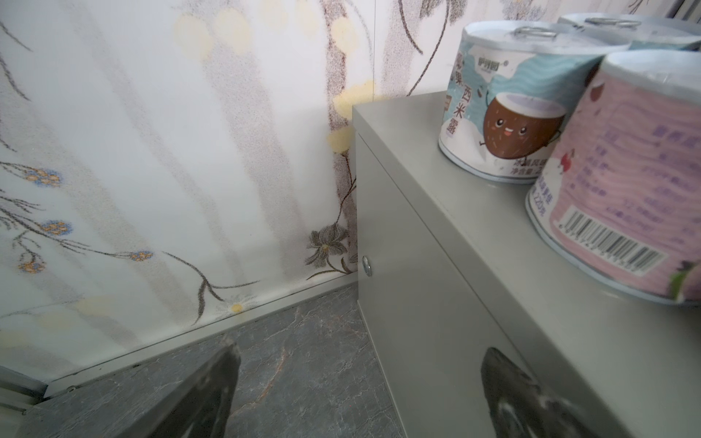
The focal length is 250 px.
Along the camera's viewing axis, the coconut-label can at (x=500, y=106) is 12 cm out.
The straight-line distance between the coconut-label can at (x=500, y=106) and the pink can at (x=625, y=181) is 6 cm.
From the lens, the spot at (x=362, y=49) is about 30 cm away.
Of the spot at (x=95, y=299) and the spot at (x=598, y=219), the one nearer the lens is the spot at (x=598, y=219).
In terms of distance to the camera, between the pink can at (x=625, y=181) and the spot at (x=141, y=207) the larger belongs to the spot at (x=141, y=207).
